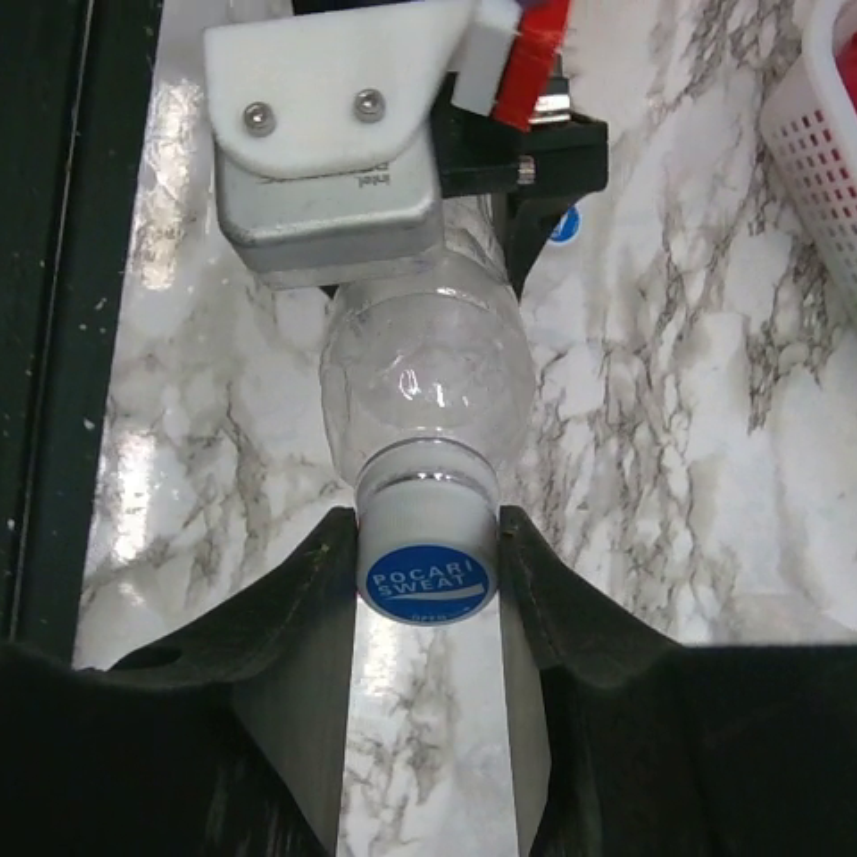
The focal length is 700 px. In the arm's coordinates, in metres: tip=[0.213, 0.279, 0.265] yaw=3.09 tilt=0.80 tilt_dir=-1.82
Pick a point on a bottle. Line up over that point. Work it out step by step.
Bottle: pixel (427, 365)
Going straight down, the gripper lands at: (429, 524)
Offset right in the picture ≈ 0.002 m
Offset up in the picture ≈ 0.034 m
Picture right, in the arm's axes = (cos(yaw), sin(yaw)) = (cos(3.09), sin(3.09)) = (-0.999, 0.052)
Picture up, in the arm's axes = (-sin(yaw), cos(yaw)) = (-0.052, -0.999)
Move = offset right × picture right + offset up × picture up = 0.002 × (-0.999, 0.052) + 0.034 × (-0.052, -0.999) = (-0.004, -0.034) m
Target = tip + move = (0.213, 0.279) + (-0.004, -0.034) = (0.209, 0.245) m
Length of the move = √((-0.004)² + (-0.034)²) = 0.034 m
Lined up to begin with (within 0.02 m)? 0.034 ≥ 0.02, so no
